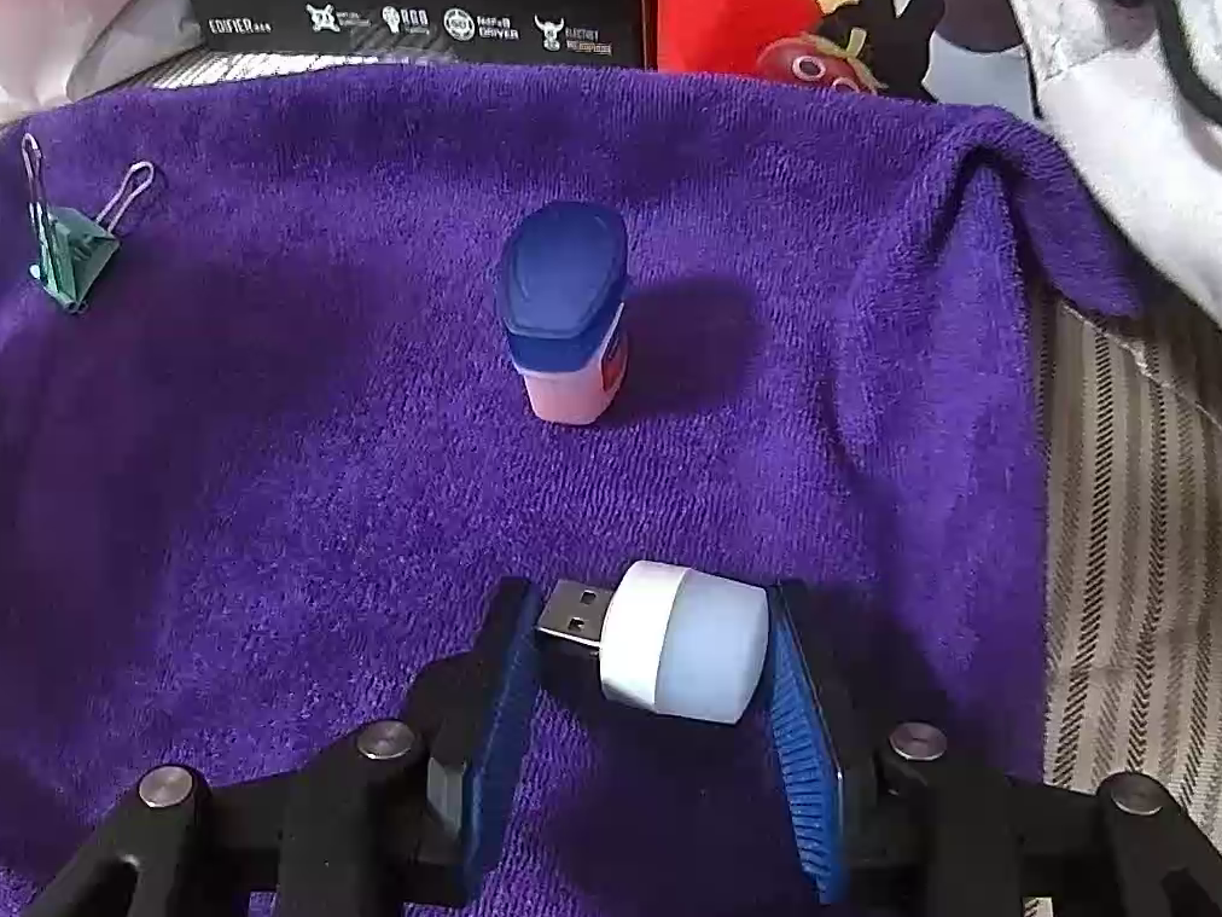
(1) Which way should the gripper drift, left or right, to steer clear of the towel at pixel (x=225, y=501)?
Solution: right
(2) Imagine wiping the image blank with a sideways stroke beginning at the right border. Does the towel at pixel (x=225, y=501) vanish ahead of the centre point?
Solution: no
